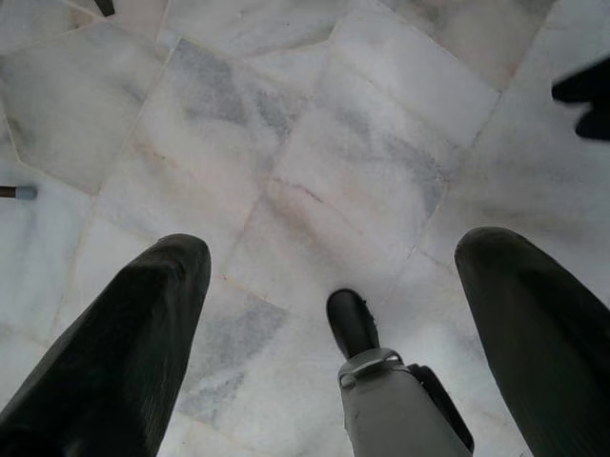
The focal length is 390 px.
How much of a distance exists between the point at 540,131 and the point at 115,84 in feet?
2.449

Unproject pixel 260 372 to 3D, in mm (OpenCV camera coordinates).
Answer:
(-80, 245, 660)

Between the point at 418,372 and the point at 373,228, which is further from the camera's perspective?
the point at 373,228

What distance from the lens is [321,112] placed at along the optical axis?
2.197 feet

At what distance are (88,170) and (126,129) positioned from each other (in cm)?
10.2

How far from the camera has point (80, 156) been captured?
0.695 metres

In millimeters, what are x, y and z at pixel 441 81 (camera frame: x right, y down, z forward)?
(229, -252, 660)

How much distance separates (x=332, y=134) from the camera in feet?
2.190

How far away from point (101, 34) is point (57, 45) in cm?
8.5

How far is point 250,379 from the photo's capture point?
66.1cm

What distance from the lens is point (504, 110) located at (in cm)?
65.5

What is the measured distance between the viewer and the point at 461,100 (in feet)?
2.160

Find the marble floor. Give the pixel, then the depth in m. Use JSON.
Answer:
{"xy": [315, 171], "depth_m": 0.667}

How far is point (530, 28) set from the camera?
655 mm

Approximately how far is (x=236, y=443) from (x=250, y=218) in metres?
0.384

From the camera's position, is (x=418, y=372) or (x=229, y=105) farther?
(x=229, y=105)

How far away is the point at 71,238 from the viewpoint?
692mm
